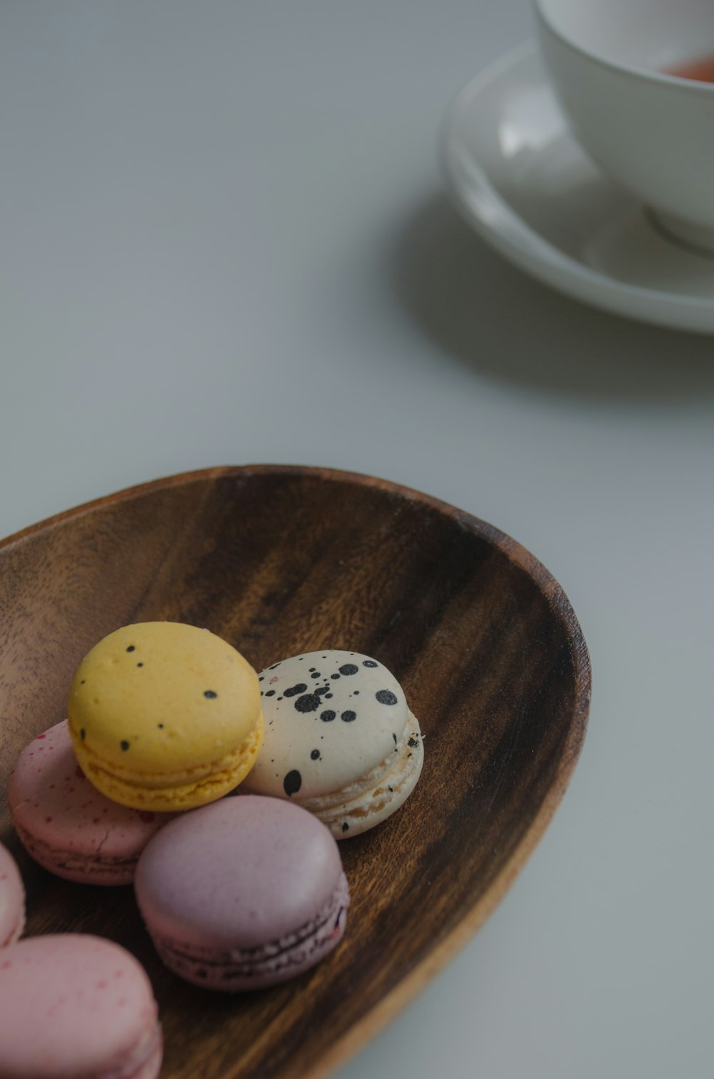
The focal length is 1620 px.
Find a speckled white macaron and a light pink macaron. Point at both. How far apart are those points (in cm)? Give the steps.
Speckled white macaron: at (337, 740), depth ≈ 37.7 cm
Light pink macaron: at (74, 817), depth ≈ 36.6 cm
Difference across the image ≈ 6.1 cm
Depth difference = 37.7 − 36.6 = 1.1 cm
Distance = √(difference across the image² + depth difference²) = √(6.1² + 1.1²) = 6.2 cm
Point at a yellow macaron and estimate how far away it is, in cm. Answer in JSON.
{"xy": [164, 717], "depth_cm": 36.1}
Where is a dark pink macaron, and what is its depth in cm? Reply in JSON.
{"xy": [242, 892], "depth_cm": 34.2}
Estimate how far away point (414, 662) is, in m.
0.42
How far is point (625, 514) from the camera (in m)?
0.49
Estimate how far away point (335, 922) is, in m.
0.35
